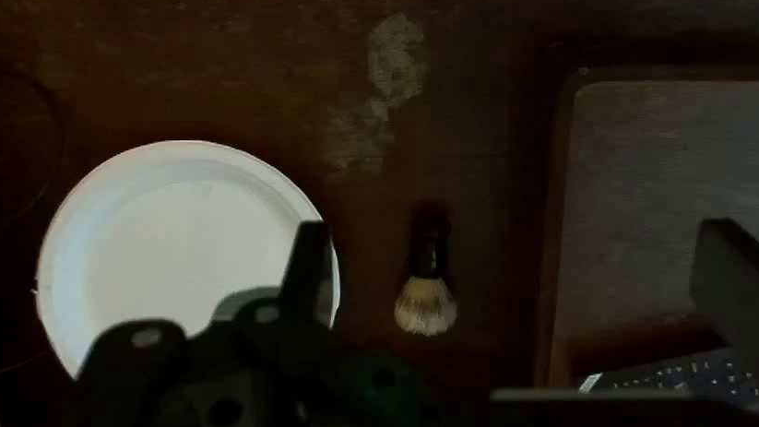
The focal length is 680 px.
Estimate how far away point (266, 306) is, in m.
0.118
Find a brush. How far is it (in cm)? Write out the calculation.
Location: (425, 306)
Opposite edges: (421, 334), (443, 210)
Size in pixels = √((443 - 421)² + (334 - 210)²) = 126 px
Real size ≈ 11.3 cm
Distance = focal length · real size / size in pixels = 680 · 11.3 / 126 = 61.0 cm
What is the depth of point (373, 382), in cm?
9.1
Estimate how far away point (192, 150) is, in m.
0.582
